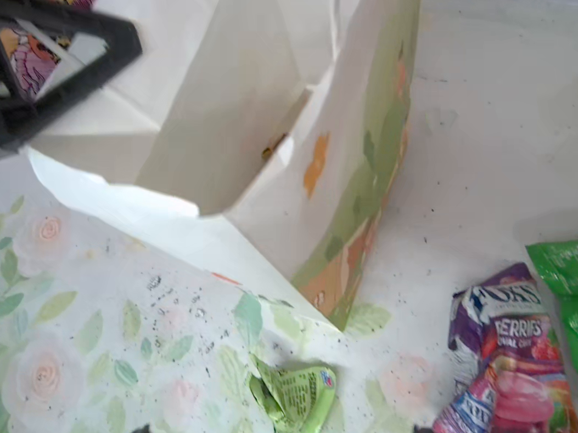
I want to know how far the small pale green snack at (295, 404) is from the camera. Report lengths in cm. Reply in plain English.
Somewhere near 30.3 centimetres.
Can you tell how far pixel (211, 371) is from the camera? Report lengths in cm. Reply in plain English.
The depth is 36.6 centimetres.
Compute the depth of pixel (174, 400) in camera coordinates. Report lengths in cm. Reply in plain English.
36.2 centimetres from the camera.
